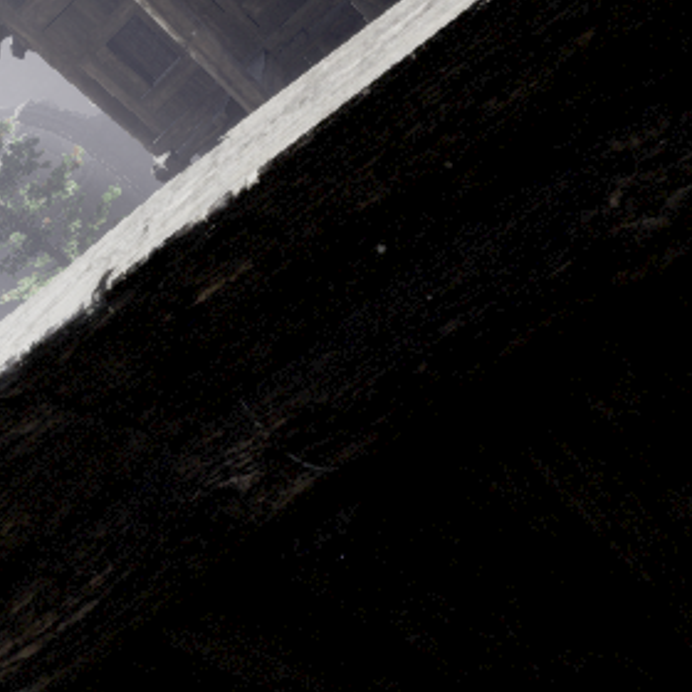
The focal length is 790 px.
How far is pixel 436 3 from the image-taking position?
1536mm

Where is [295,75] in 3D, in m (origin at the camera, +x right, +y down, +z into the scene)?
(-0.95, -6.26, 18.74)

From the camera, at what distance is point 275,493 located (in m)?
1.99

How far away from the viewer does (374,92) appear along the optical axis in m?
1.48

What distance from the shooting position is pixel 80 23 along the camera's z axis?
44.3 ft

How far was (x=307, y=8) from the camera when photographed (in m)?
13.2

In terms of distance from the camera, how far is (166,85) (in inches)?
552

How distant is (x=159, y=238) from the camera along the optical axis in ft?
5.49

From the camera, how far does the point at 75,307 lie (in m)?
1.72

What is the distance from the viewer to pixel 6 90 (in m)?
48.4
